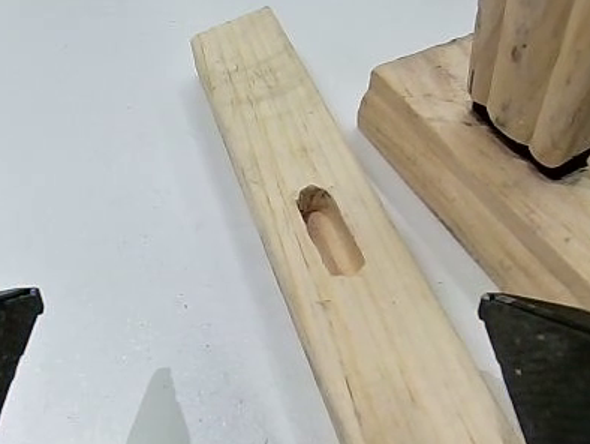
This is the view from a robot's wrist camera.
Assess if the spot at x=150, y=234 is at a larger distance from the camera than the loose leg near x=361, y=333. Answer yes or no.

yes

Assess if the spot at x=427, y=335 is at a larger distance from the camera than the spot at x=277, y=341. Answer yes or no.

no

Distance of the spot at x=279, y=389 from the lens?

~124 millimeters

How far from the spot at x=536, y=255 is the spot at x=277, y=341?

~76 millimeters

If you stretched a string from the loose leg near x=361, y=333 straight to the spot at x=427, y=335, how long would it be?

~16 millimeters

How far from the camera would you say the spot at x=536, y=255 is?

~127 millimeters

